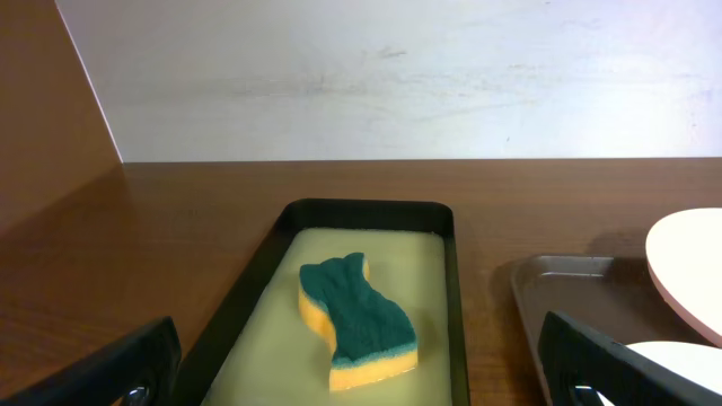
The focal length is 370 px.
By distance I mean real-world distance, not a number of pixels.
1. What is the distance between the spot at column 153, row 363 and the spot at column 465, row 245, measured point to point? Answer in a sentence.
A straight line from the spot at column 153, row 363 to the spot at column 465, row 245 would be 14.2in long.
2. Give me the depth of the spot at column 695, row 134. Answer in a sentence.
Seen from the camera, the spot at column 695, row 134 lies at a depth of 21.9in.
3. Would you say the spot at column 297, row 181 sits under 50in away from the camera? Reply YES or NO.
YES.
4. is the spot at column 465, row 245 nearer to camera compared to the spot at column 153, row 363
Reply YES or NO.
NO.
